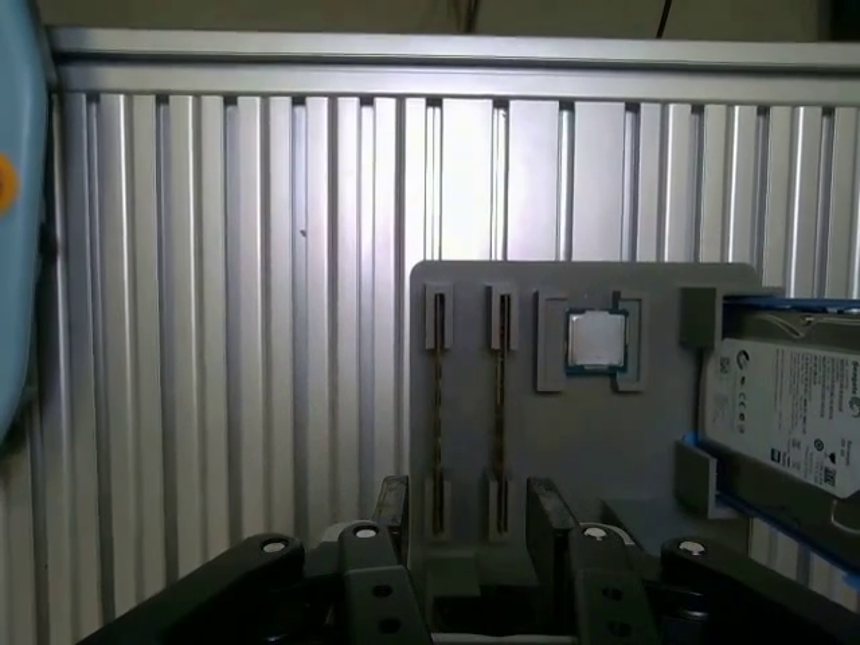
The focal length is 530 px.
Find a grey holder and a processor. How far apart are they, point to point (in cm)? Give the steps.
Grey holder: pixel (645, 445), depth ≈ 31.6 cm
Processor: pixel (594, 340), depth ≈ 30.1 cm
Difference in the image plane ≈ 7.2 cm
Depth difference = 31.6 − 30.1 = 1.5 cm
Straight-line distance = √(difference in the image plane² + depth difference²) = √(7.2² + 1.5²) = 7.4 cm
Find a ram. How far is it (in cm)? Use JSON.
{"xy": [500, 390], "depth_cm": 31.0}
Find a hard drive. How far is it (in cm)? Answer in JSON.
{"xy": [786, 405], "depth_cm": 24.0}
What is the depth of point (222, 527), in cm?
32.2
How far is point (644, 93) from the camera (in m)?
0.312
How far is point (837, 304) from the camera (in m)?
0.215
